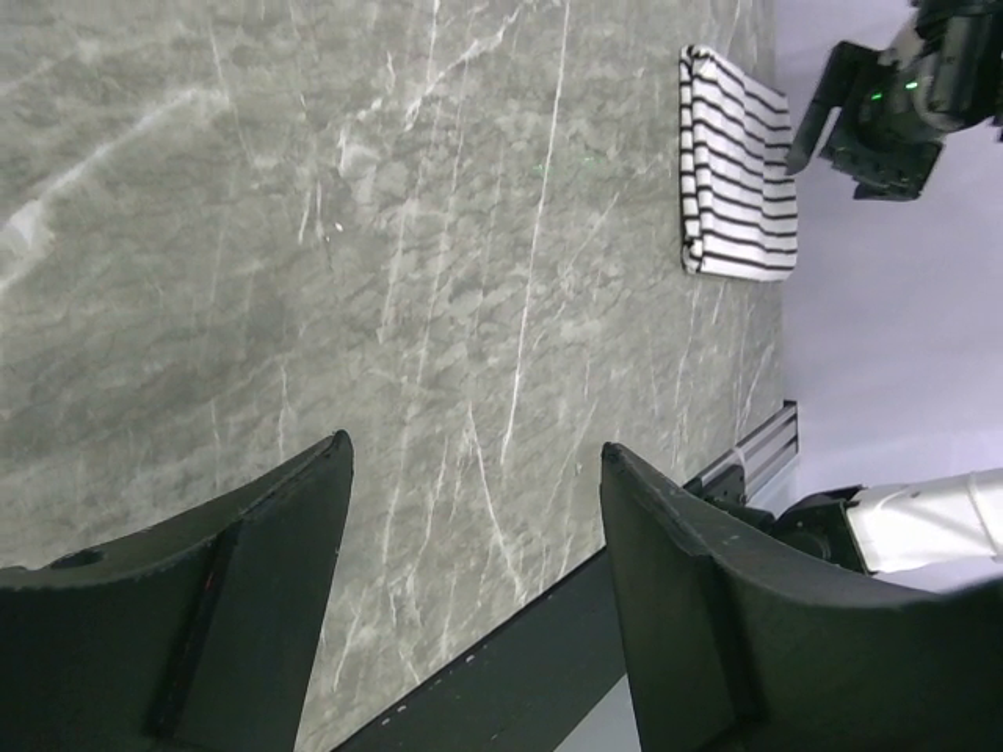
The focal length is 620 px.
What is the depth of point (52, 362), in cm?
21.2
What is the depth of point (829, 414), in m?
0.762
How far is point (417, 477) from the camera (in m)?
0.336
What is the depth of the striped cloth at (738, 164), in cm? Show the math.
Real span ≈ 19.0 cm
Opposite edges: (738, 69), (738, 276)
Span in the image = 276 - 69 = 207 px
Distance from the camera = focal length × real span / span in the image = 620 × 19.0 / 207 = 56.9 cm
